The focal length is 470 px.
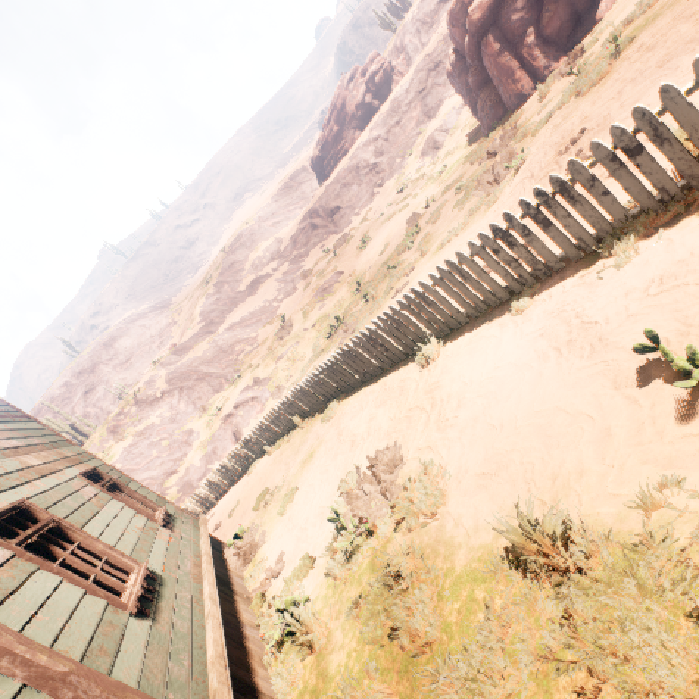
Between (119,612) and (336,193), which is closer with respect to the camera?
(119,612)

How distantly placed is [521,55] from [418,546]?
67.6ft

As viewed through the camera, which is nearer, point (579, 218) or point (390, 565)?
point (390, 565)

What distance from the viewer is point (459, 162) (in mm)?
24373

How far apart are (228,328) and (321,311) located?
1429cm

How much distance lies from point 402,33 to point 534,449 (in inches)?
2279

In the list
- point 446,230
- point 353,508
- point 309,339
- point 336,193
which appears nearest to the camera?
point 353,508

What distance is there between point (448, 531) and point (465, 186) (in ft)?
51.7

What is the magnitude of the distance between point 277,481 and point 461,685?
931 cm

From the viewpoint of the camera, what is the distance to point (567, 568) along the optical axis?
8.87ft

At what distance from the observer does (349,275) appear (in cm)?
2684

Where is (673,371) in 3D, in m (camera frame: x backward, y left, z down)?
(-3.15, -2.29, 0.16)

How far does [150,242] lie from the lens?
84682 millimetres

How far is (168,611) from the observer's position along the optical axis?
4.76 meters

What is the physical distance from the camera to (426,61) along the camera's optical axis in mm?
42833

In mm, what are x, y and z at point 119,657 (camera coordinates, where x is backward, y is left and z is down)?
(-3468, 1709, 2316)

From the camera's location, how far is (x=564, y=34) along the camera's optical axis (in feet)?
58.5

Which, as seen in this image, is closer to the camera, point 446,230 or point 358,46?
point 446,230

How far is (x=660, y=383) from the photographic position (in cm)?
319

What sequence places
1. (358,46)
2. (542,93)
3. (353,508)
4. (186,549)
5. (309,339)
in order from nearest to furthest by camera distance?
(353,508) < (186,549) < (542,93) < (309,339) < (358,46)

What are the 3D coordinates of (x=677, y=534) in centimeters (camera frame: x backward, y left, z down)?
(-234, -178, 101)

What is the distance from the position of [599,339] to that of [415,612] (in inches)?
114

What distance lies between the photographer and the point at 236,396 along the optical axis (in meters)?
26.4
